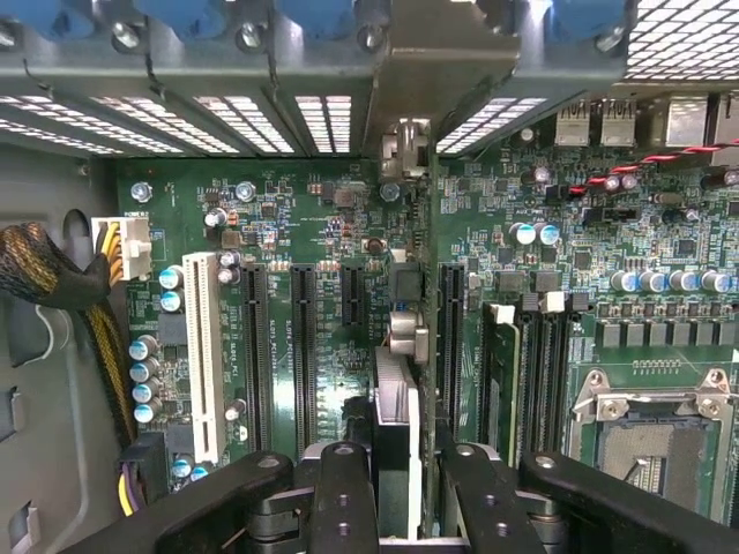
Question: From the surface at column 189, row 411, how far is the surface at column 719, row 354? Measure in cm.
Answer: 23.7 centimeters

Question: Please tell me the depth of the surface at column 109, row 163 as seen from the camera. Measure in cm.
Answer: 18.1 centimeters

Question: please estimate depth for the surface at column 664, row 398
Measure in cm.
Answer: 19.7 centimeters

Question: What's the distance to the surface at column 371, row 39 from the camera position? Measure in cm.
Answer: 7.5 centimeters

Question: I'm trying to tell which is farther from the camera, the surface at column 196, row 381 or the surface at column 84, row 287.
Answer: The surface at column 196, row 381

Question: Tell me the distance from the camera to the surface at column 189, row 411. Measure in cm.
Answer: 19.6 centimeters

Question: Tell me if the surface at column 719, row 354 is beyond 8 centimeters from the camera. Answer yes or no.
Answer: Yes

